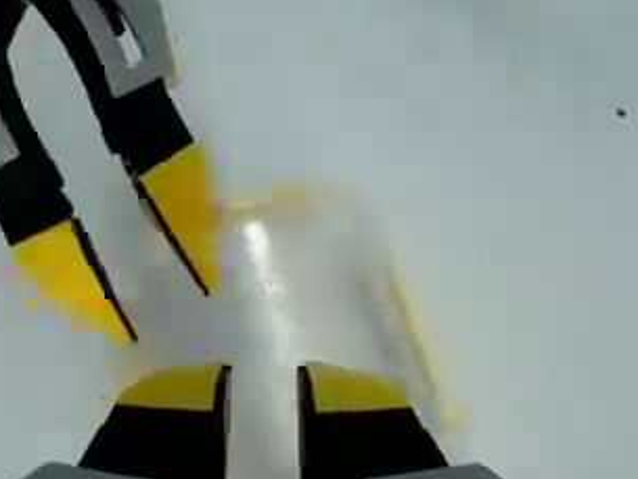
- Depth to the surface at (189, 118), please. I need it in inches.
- Around 12.9 inches.
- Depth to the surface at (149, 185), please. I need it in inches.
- Around 4.9 inches.
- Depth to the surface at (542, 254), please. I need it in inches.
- Around 10.1 inches.
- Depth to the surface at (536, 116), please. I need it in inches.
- Around 12.5 inches.
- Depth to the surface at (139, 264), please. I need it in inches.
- Around 10.3 inches.
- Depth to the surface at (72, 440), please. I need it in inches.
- Around 8.0 inches.
